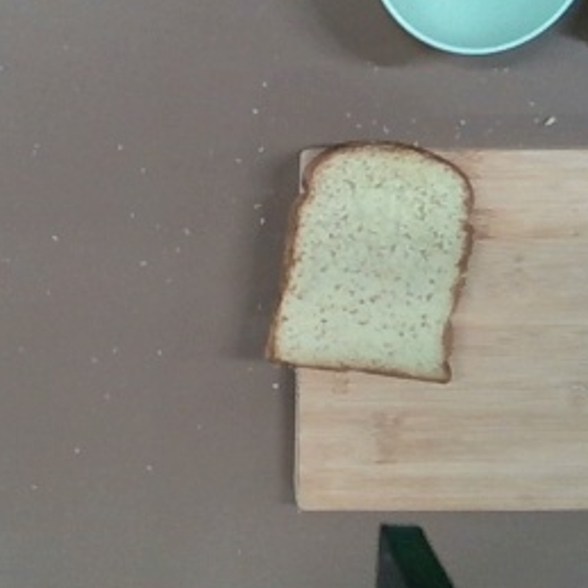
where is the cutting board located at (x=550, y=416) relative to the darker bread slice located at (x=378, y=244) in camera left/right, up/down, forward/back terms?
120 mm to the right / 111 mm down / 42 mm forward.
If the gripper fingers can only open to 160 mm, is the darker bread slice too wide to fit between them? (yes/no)
No.
